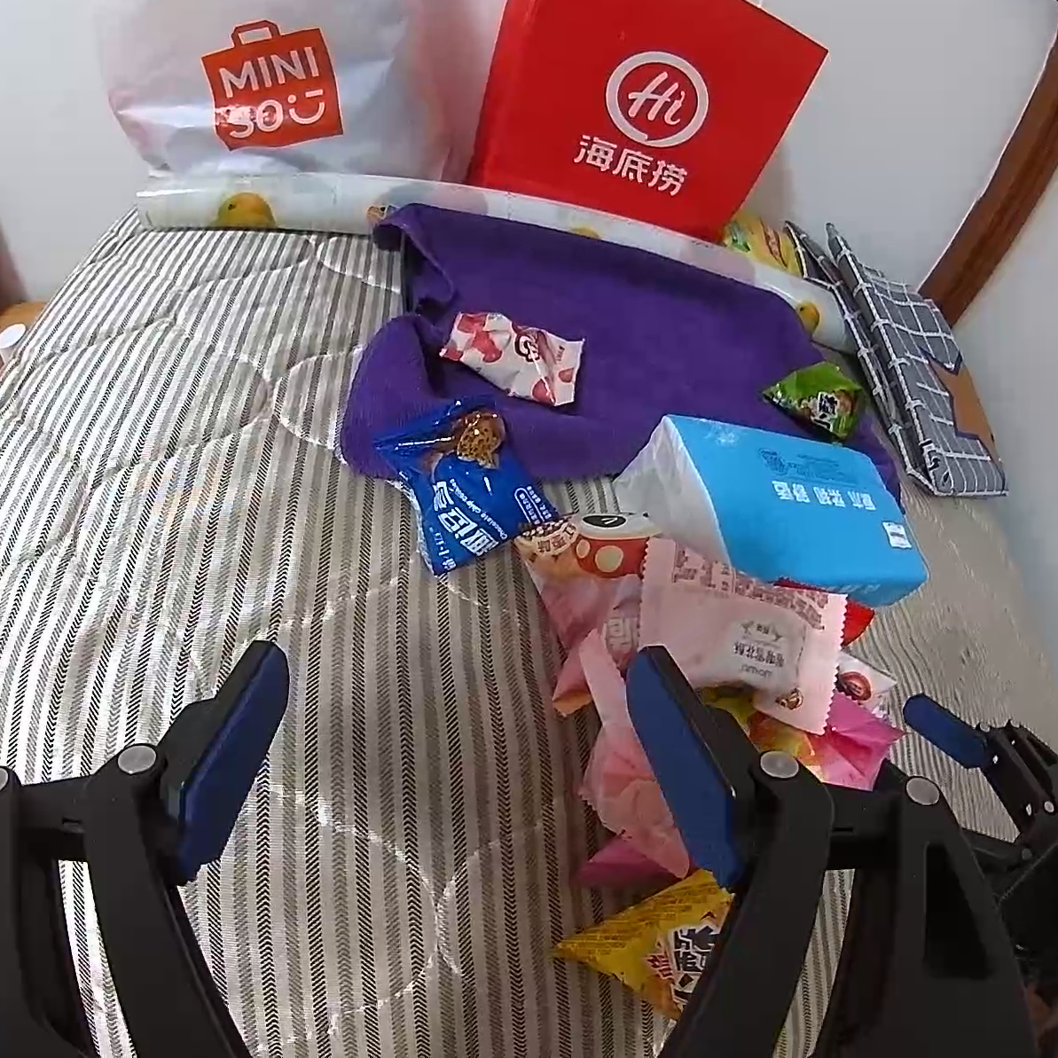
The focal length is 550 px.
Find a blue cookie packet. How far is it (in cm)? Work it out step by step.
Pixel: (466, 489)
Endpoints: (441, 408), (500, 546)
Span in the image = √((500 - 441)² + (546 - 408)²) = 150 px
Physical span ≈ 5.9 cm
Distance = focal length · physical span / span in the image = 550 · 5.9 / 150 = 21.6 cm
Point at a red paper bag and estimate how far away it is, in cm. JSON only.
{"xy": [641, 83], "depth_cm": 30.3}
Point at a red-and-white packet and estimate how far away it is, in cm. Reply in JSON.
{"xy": [509, 353], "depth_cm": 27.0}
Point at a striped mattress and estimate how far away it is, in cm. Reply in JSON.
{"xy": [137, 482], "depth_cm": 20.9}
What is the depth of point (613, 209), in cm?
40.0
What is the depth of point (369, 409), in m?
0.225
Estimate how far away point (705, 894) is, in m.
0.109
